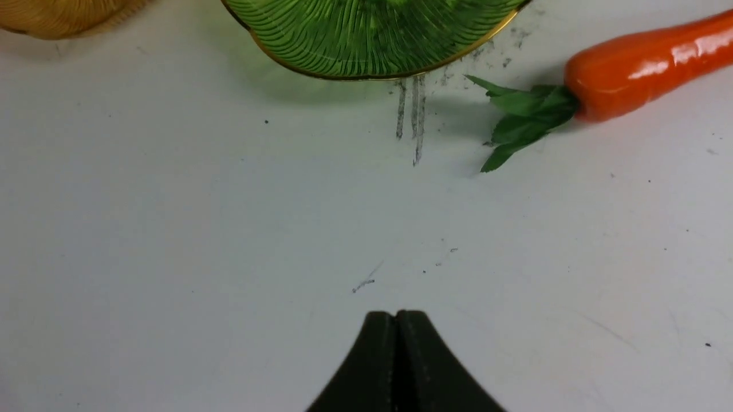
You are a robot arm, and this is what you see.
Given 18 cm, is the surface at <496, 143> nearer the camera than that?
No.
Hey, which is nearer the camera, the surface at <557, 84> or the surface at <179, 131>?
surface at <557, 84>
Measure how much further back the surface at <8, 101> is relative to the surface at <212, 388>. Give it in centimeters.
8.9
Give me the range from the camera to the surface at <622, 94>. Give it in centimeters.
28.4
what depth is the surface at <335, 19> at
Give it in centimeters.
37.5
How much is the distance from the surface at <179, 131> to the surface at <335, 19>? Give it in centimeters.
14.8
